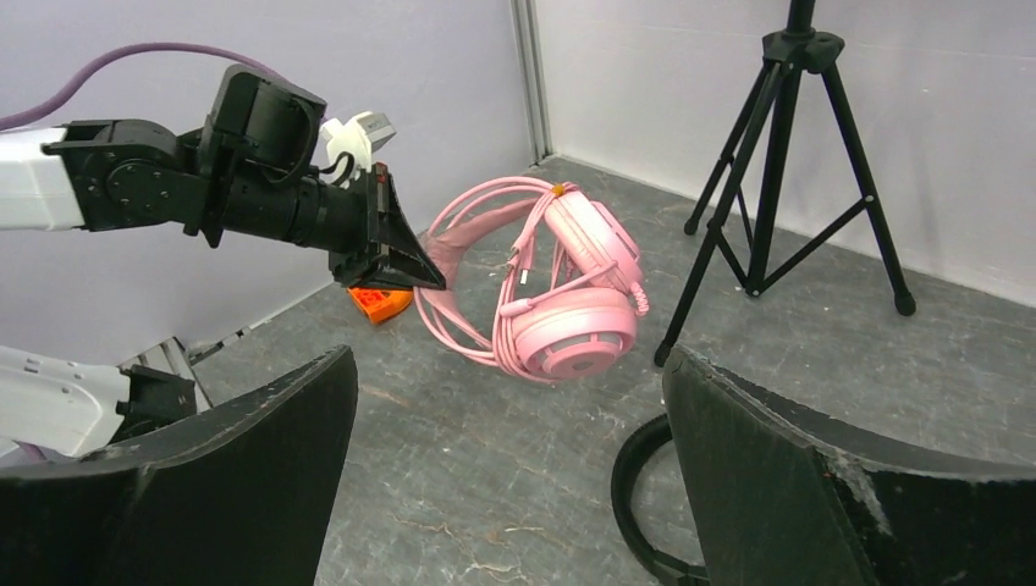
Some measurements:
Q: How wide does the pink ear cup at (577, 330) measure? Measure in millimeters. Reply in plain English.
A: Probably around 95 millimeters.
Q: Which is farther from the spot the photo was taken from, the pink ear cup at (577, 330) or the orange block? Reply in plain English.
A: Farther: the orange block
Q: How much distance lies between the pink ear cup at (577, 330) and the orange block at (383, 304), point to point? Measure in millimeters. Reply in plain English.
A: Around 376 millimeters.
